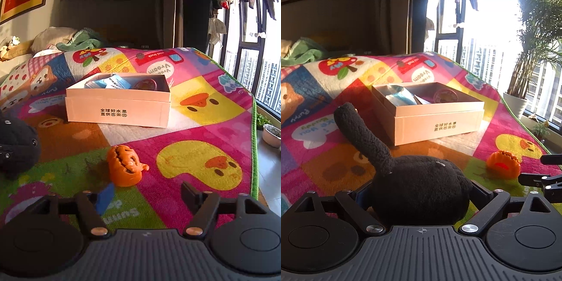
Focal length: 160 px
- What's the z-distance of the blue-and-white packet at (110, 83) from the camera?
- 14.0 in
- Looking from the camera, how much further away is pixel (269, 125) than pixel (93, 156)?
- 49.5 in
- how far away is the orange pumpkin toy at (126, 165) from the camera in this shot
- 6.7 in
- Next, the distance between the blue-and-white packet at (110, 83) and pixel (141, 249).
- 14.3 in
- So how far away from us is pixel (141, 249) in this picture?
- 1.8 in
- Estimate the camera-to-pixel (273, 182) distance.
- 37.0 in
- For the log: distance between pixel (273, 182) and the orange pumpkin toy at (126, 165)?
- 53.6 in
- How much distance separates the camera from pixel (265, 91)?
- 76.8 in
